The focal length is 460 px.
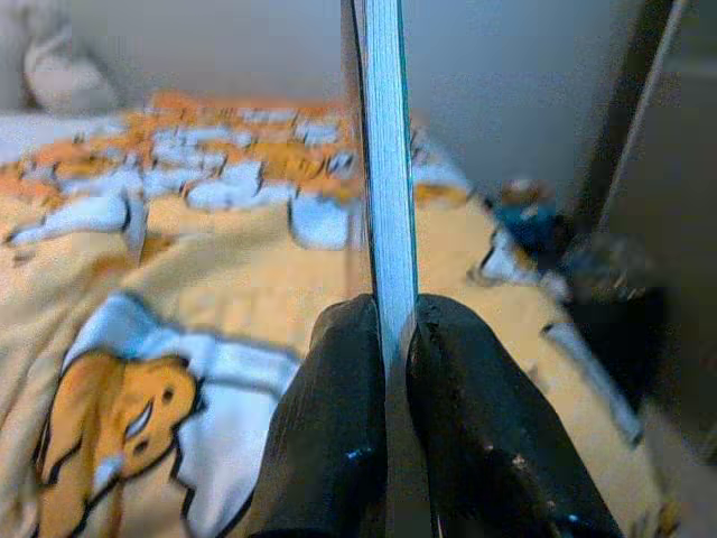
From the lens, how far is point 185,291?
428 millimetres

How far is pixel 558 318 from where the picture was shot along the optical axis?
1.456 ft

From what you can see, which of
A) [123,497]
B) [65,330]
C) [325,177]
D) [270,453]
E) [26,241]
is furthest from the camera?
[325,177]

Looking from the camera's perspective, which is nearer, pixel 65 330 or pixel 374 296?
pixel 374 296

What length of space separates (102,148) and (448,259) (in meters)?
0.798

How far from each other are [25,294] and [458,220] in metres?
0.492

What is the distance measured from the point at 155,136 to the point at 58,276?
2.537 feet

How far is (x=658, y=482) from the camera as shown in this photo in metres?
0.354

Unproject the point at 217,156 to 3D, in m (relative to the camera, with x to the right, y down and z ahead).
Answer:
(-0.283, -0.220, 0.913)

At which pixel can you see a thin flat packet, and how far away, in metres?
[381,168], 0.095 metres

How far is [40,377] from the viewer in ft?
1.040

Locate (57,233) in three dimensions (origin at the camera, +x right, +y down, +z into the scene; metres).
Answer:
(-0.281, -0.030, 0.422)

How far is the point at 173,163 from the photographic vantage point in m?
0.857

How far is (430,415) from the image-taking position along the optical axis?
7.3 centimetres

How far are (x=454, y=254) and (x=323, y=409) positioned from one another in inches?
19.09

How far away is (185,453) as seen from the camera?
12.39 inches

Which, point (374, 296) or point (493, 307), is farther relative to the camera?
point (493, 307)

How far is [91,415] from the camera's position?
12.41 inches
